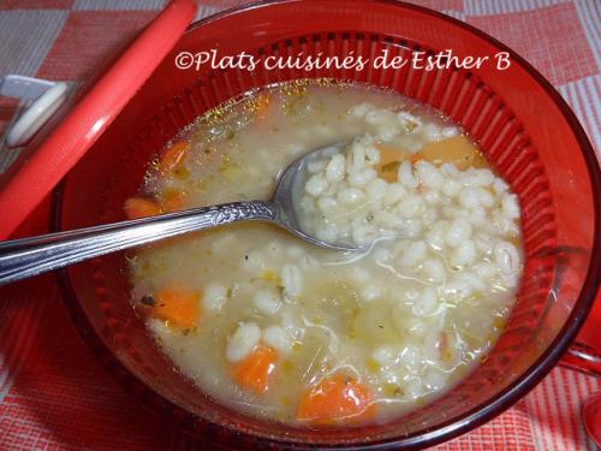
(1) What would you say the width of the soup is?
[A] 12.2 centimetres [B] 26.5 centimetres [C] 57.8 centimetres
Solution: [A] 12.2 centimetres
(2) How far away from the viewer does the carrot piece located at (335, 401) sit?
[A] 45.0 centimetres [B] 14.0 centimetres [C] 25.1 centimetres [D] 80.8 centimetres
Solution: [C] 25.1 centimetres
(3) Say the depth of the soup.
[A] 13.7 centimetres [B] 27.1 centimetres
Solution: [B] 27.1 centimetres
